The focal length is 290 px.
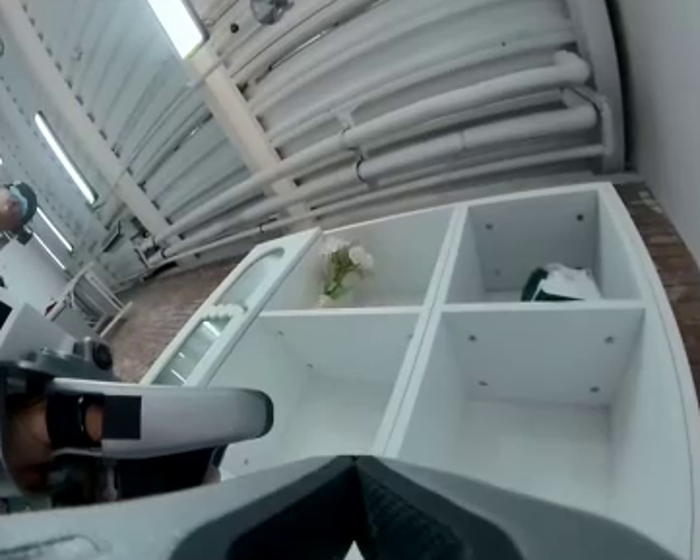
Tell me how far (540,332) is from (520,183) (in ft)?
3.66

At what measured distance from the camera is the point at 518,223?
0.56 meters

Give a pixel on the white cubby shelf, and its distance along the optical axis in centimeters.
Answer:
(551, 311), 31.7 centimeters

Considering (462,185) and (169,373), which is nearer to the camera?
(169,373)

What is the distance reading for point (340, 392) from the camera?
0.68 metres

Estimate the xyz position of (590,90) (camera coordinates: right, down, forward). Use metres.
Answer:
(0.910, -0.756, 0.832)

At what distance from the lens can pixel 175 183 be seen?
9.087 ft

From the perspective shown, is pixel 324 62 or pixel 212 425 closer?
pixel 212 425

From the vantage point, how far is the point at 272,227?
196.3 centimetres

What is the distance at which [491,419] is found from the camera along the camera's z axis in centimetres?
46.8

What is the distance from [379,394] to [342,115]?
49.62 inches

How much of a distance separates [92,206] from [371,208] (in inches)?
161.47

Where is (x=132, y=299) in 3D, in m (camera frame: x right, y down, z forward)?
(-2.934, 0.213, 3.444)

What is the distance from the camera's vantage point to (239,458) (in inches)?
21.81

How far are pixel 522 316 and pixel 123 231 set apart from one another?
4.80m

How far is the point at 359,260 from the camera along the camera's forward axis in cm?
73.0

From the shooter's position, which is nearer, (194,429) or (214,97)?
(194,429)

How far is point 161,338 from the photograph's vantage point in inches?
71.48
